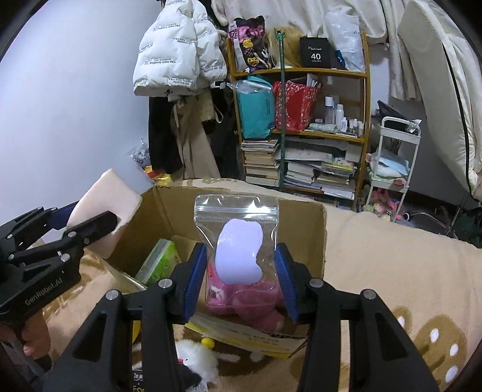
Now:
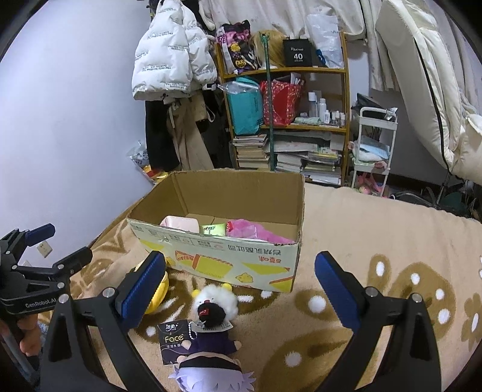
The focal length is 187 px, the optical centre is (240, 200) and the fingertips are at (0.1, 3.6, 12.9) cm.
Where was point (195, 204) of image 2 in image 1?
[182, 225]
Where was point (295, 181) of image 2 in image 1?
[312, 212]
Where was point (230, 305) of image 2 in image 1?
[208, 369]
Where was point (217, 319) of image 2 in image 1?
[191, 380]
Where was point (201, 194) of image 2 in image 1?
[187, 216]
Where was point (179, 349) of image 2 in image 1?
out of view
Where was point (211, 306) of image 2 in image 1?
[184, 368]
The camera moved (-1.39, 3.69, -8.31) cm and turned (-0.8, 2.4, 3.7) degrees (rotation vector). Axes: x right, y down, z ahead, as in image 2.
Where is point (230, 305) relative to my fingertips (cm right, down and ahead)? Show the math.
In image 1: (208, 369)
Lens distortion: too large to triangulate
Depth ≈ 21.1 cm
Right of the camera ≈ -1.2 cm
Down from the camera ≈ 13.5 cm
Offset = (right, down, depth) − fingertips = (-1.2, 13.5, 21.1) − (0.1, 3.6, 12.9) = (-1.3, 9.9, 8.2) cm
Would the fingertips close on that exact spot? no
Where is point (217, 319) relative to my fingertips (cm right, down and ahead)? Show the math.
In image 1: (191, 380)
Lens distortion: too large to triangulate
Depth ≈ 19.3 cm
Right of the camera ≈ -2.8 cm
Down from the camera ≈ 14.5 cm
Offset = (right, down, depth) − fingertips = (-2.8, 14.5, 19.3) − (0.1, 3.6, 12.9) = (-2.9, 10.9, 6.4) cm
Would the fingertips close on that exact spot? no
